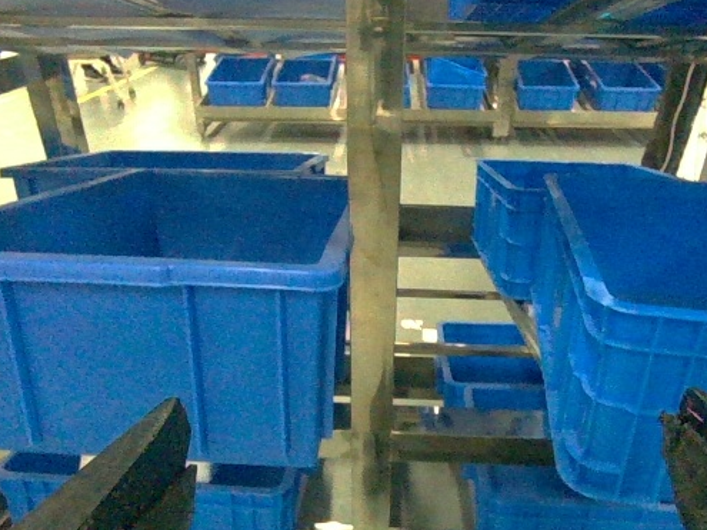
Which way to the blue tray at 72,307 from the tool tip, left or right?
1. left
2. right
1.
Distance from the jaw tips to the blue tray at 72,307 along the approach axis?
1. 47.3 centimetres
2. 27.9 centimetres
2.
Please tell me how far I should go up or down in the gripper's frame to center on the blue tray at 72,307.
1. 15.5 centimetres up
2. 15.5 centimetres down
2.
